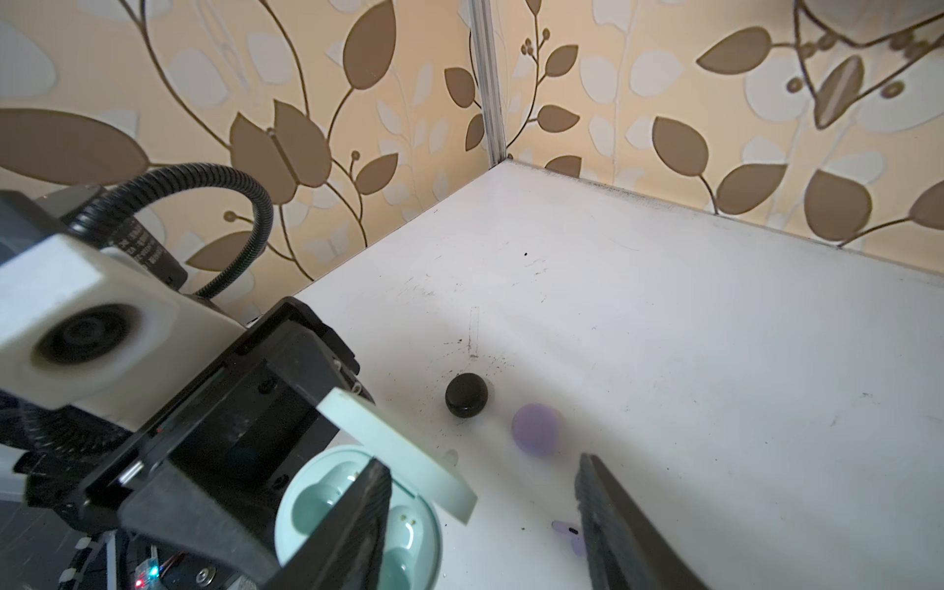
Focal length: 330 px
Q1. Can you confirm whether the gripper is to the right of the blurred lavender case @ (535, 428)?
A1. no

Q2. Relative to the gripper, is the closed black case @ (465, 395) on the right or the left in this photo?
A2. left

